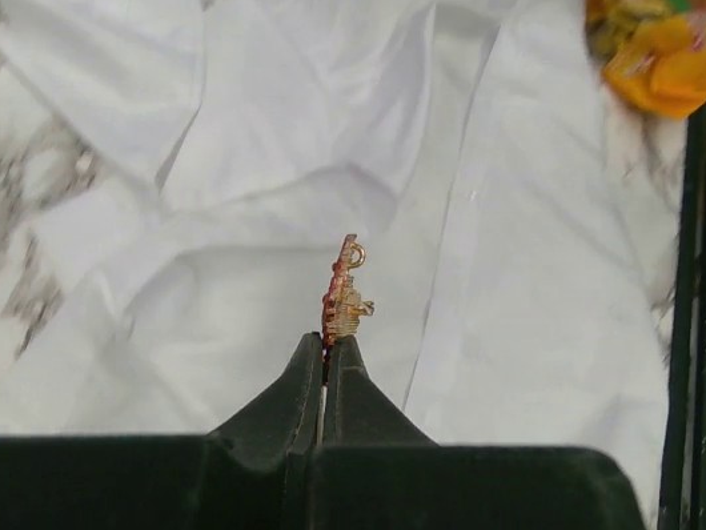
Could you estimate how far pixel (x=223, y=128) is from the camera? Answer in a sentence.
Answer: The depth of pixel (x=223, y=128) is 0.395 m.
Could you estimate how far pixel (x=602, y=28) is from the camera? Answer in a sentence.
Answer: The depth of pixel (x=602, y=28) is 0.518 m.
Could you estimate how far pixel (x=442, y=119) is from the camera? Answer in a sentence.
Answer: The depth of pixel (x=442, y=119) is 0.433 m.
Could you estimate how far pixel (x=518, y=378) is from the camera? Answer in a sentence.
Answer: The depth of pixel (x=518, y=378) is 0.383 m.
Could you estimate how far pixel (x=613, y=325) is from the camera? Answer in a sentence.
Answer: The depth of pixel (x=613, y=325) is 0.399 m.
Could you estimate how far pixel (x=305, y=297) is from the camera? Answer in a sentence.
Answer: The depth of pixel (x=305, y=297) is 0.375 m.
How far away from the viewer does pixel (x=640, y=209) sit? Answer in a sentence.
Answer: The estimated depth of pixel (x=640, y=209) from the camera is 0.484 m.
